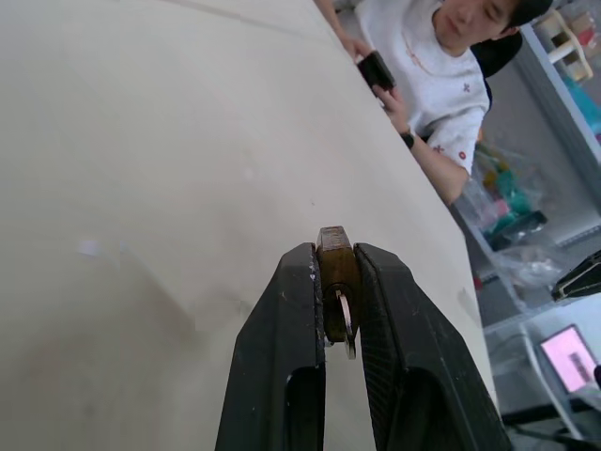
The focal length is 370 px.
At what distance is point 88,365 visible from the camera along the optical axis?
0.089 m

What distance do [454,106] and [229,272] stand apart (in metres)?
0.944

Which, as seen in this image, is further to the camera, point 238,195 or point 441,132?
point 441,132

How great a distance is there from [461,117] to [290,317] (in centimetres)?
98.9

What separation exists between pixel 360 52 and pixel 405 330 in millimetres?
807

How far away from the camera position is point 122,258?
0.110 metres

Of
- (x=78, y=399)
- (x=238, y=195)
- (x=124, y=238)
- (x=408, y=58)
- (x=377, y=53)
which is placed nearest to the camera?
(x=78, y=399)

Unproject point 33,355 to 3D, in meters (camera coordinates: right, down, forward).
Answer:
(-0.060, 0.029, 0.081)

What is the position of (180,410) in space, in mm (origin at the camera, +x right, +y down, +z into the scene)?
(-33, 50, 100)

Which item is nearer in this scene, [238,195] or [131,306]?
[131,306]

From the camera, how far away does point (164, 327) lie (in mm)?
109

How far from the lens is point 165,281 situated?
117 millimetres

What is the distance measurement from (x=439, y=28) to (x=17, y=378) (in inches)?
41.10

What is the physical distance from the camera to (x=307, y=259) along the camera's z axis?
0.286 ft

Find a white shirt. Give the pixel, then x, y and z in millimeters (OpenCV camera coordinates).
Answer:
(428, 69), at (317, -390, 909)

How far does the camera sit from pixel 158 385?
3.88 inches

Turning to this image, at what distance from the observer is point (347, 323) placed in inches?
3.37

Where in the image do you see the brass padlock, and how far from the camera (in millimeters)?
(335, 281), 91 millimeters

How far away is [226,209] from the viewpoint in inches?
6.27
